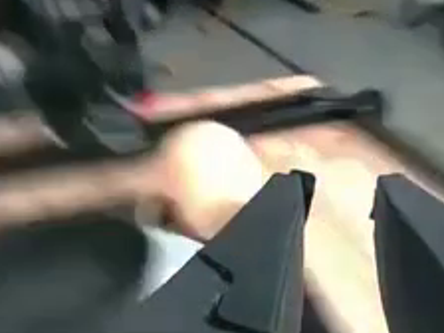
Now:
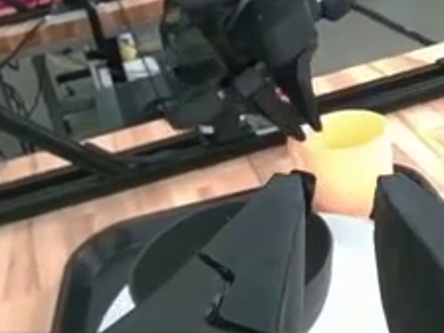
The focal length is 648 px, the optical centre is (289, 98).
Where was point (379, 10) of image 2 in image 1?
[258, 34]
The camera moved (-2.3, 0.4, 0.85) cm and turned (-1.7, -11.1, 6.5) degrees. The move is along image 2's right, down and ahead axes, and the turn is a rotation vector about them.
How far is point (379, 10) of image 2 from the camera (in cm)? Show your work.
Same point in image 1: (258, 34)
Lens distortion: small
Without the rotation = (258, 34) rotated by (1.7, 11.1, -6.5) degrees = (376, 11)
Parallax in x = 376 - 379 = -3 px, too small to triangulate
Depth by eye ≈ 422.3 cm
